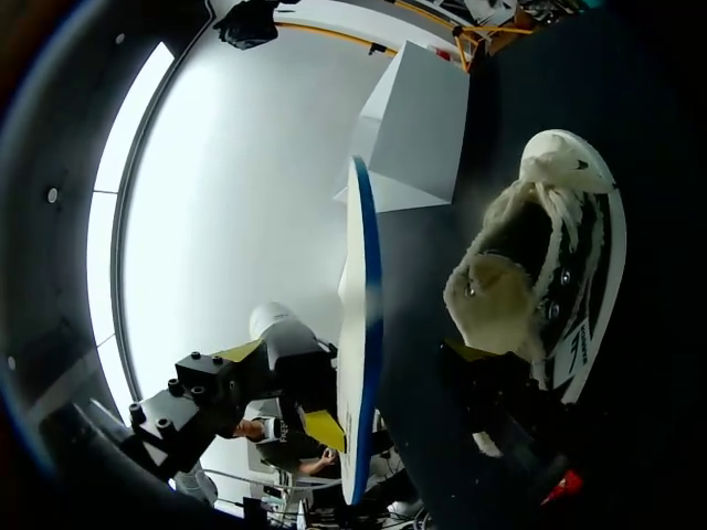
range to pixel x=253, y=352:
3.8 inches
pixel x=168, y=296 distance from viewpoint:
52.3 inches
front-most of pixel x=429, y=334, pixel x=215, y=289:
pixel x=429, y=334
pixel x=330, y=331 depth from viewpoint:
65.9 inches
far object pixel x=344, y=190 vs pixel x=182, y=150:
pixel x=182, y=150
